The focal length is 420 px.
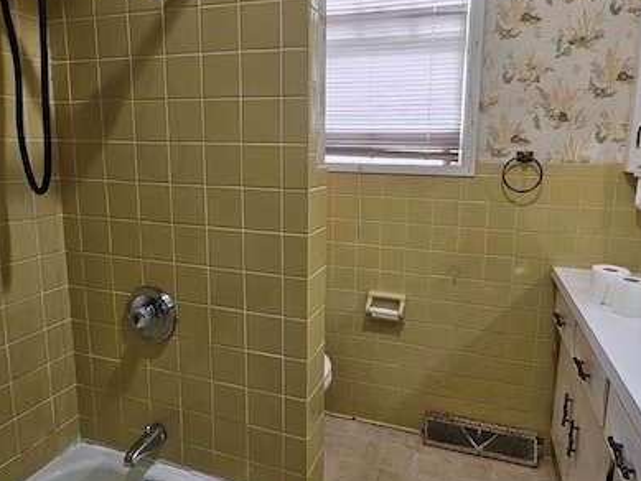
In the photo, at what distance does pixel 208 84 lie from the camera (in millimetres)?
1018

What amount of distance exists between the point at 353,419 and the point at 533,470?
0.82 meters

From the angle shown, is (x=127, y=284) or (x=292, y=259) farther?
(x=127, y=284)

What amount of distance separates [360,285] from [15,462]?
1.35m

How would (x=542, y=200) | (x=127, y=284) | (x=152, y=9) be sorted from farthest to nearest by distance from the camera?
(x=542, y=200)
(x=127, y=284)
(x=152, y=9)

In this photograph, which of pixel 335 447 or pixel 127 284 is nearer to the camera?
pixel 127 284

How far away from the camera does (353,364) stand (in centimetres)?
209

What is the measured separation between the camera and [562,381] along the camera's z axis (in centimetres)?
159

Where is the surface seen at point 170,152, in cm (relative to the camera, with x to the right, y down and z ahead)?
(-39, -24, 110)

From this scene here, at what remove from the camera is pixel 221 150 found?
41.2 inches

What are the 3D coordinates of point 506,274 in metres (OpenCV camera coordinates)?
(0.81, 0.14, 1.77)

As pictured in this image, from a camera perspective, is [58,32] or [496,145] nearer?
[58,32]

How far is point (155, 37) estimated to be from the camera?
1.05 m

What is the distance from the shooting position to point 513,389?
1.86 m

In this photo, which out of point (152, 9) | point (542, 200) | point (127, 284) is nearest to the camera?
point (152, 9)

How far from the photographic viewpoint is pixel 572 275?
1.60 m

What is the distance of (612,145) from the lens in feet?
5.15

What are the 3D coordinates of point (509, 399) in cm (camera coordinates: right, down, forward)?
(85, 70, 188)

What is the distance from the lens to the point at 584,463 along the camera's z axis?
125cm

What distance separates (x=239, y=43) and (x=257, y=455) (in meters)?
1.08

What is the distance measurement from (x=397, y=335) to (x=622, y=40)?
1.52m

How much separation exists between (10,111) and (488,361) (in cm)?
195

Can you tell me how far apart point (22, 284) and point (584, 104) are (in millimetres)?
2009
